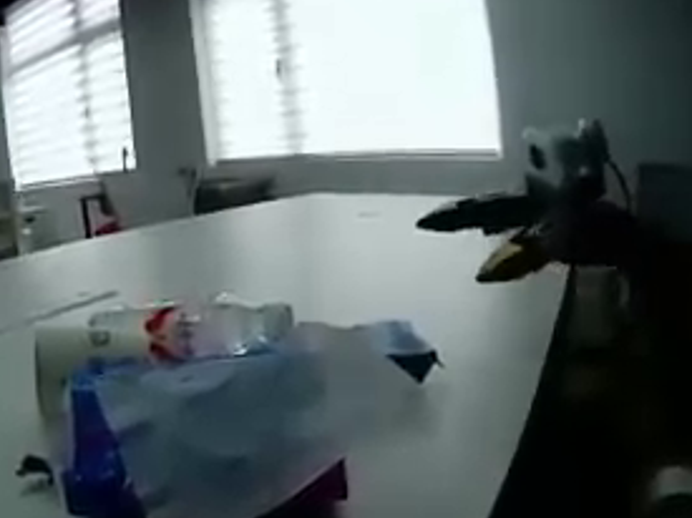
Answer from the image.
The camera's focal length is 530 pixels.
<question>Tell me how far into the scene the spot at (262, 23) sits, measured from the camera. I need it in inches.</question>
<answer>114.6 in</answer>
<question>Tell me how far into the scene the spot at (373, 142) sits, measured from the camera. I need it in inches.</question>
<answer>109.4 in</answer>
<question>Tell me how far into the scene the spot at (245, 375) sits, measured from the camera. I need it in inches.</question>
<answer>10.0 in</answer>
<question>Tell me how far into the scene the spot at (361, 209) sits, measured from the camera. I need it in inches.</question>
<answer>58.5 in</answer>
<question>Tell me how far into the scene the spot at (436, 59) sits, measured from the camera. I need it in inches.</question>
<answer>98.3 in</answer>
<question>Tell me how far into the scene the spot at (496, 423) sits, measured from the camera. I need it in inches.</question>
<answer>13.1 in</answer>
